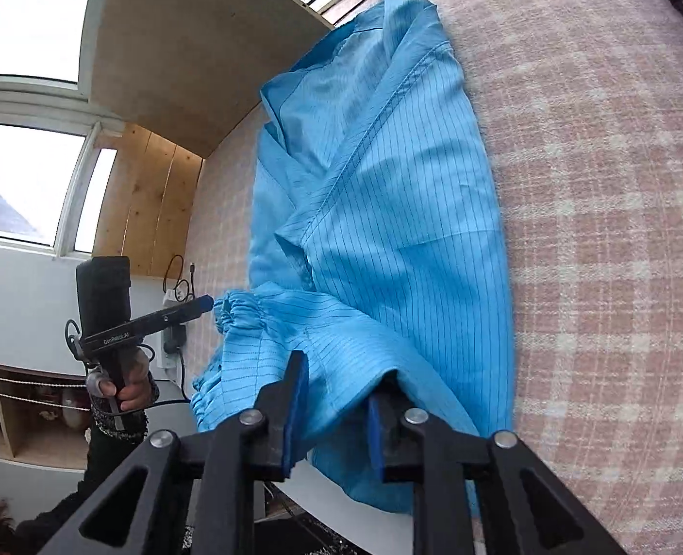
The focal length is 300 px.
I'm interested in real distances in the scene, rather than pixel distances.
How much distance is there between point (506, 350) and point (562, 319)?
1.55 inches

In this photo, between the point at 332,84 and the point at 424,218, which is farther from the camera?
the point at 332,84

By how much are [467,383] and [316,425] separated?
0.098 meters

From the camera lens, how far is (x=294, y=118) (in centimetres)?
34.0

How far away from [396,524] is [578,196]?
283 millimetres

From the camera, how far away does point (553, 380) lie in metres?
0.133

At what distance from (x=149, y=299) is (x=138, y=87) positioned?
1.816 ft

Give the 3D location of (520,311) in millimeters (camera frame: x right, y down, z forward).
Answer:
(108, 20, 157)

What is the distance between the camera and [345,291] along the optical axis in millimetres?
211

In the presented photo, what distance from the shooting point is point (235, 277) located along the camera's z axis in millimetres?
460

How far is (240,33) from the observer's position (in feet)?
1.146

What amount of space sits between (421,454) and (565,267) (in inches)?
5.57

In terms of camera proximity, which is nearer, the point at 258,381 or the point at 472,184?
the point at 258,381

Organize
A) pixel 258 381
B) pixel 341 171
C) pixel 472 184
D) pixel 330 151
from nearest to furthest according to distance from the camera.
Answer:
pixel 258 381 < pixel 472 184 < pixel 341 171 < pixel 330 151

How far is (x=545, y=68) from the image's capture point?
0.473 feet

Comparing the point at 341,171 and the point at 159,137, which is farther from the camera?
the point at 159,137

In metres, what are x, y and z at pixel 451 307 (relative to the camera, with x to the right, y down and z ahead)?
(0.065, 0.017, 0.168)

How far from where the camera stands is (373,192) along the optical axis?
0.203m

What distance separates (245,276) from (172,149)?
1.964 feet

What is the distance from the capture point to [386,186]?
19.6 cm

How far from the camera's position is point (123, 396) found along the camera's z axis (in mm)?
241

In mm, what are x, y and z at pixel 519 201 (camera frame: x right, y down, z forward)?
(114, -49, 164)

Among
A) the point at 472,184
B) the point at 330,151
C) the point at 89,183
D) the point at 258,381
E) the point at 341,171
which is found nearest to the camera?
the point at 258,381
